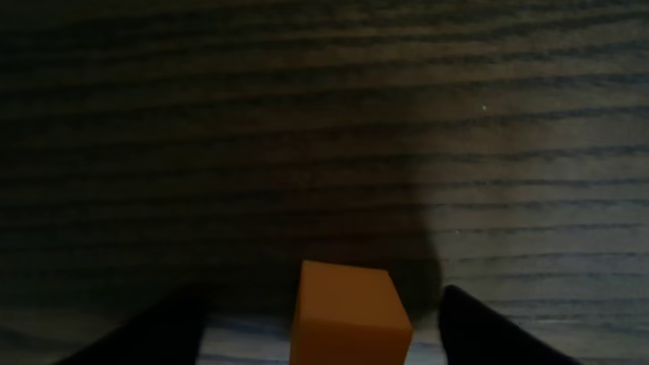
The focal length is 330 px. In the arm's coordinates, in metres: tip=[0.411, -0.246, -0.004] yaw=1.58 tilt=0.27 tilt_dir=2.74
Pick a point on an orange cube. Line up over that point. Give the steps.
Orange cube: at (352, 327)
Where the gripper would land: (317, 295)
Offset right in the picture ≈ 0.006 m
Offset up in the picture ≈ 0.010 m (measured in the arm's xy plane; from this camera angle, the point appears below the landing spot)
Picture right, in the arm's axes = (cos(yaw), sin(yaw)) = (cos(1.58), sin(1.58)) = (-0.009, 1.000)
Picture up, in the arm's axes = (-sin(yaw), cos(yaw)) = (-1.000, -0.009)
Move = offset right × picture right + offset up × picture up = 0.006 × (-0.009, 1.000) + 0.010 × (-1.000, -0.009) = (-0.010, 0.006) m
Goal = tip + move = (0.411, -0.246) + (-0.010, 0.006) = (0.401, -0.240) m
Distance to move = √((-0.010)² + 0.006²) = 0.012 m
Lined up to begin with (within 0.02 m)? 0.012 < 0.02, so yes
